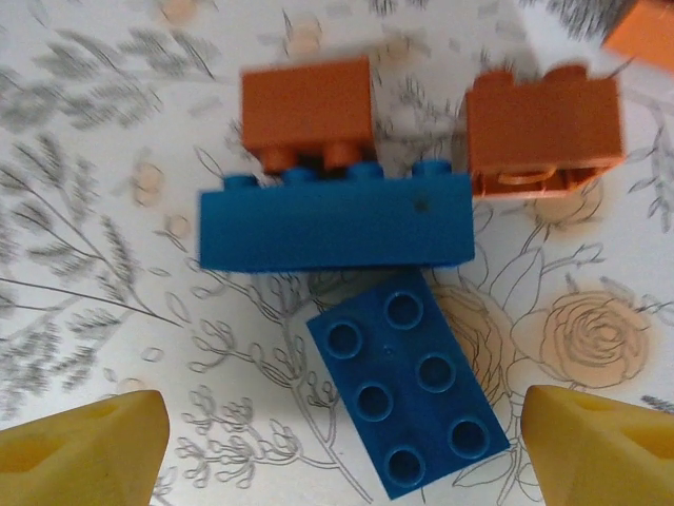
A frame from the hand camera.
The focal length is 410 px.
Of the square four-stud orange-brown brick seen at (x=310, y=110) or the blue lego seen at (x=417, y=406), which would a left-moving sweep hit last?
the square four-stud orange-brown brick

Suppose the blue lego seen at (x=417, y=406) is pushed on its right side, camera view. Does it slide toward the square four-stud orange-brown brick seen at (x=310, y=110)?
yes

